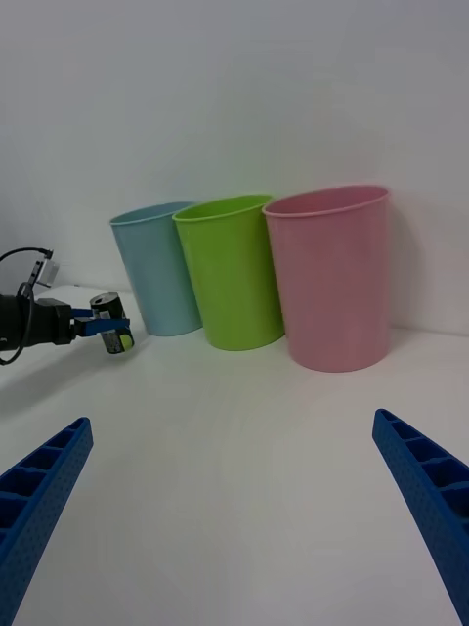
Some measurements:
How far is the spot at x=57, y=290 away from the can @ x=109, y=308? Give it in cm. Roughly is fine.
roughly 55 centimeters

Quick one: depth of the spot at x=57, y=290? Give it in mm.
roughly 1104 millimeters

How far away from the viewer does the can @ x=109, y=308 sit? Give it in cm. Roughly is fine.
roughly 64 centimeters

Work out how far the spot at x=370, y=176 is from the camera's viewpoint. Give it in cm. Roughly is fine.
roughly 48 centimeters

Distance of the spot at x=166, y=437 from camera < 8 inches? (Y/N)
N

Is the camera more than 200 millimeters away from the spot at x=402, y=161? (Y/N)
Y

